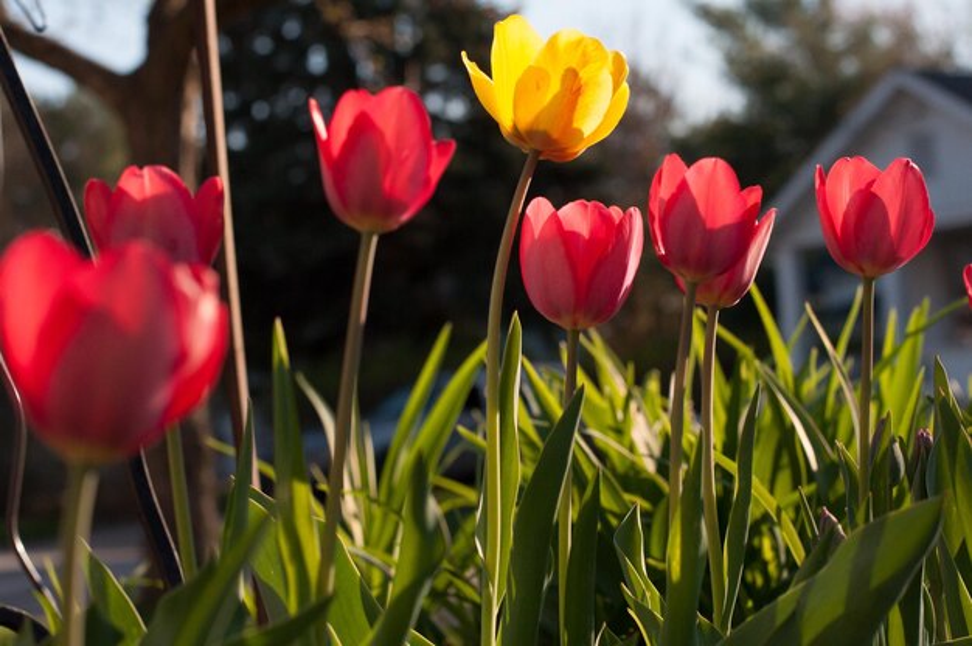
the yellow tulip at pixel (551, 89) depth (from camera) (centimeters): 106.0
the red tulip at pixel (379, 157) camera distance (centimeters): 88.0
depth to the tulip petal at pixel (114, 353) (centimeters): 71.4
range the yellow tulip at pixel (551, 89) to the green leaf at pixel (292, 482) (centimeters): 24.1
dist the tulip petal at pixel (114, 353) to the red tulip at pixel (379, 157) (centimeters): 19.8
the tulip stem at pixel (347, 409) depth (from camera) (centimeters): 84.6
point (373, 201) depth from viewpoint (centimeters): 87.8
